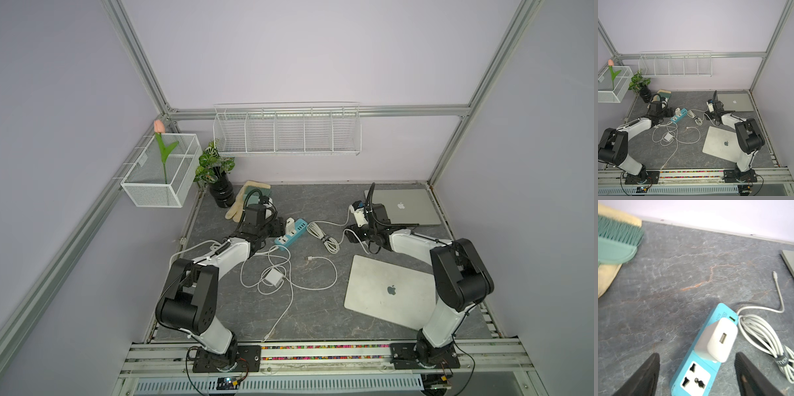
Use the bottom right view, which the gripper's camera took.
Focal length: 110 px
To center the gripper on the white adapter near (x=717, y=340), go left or right?
Answer:
Right, no doubt.
Per the end effector's camera, does it need to go up or down to point at the blue power strip near (x=690, y=369)?
Answer:
It has to go down to point at the blue power strip near (x=690, y=369).
Needed: the hand-frame displacement taking the fingertips to the green brush near (x=600, y=244). [centimetres]
Answer:
To get to the green brush near (x=600, y=244): 18.2 cm left, 7.7 cm up and 16.9 cm forward.
Camera-to-blue power strip near (x=690, y=369) range (centimetres)?
Answer:
Close to 16.1 cm.
How far does the hand need to go straight ahead to be even with the white adapter near (x=717, y=340) (centimetres)?
Answer:
Around 2.9 cm to go.
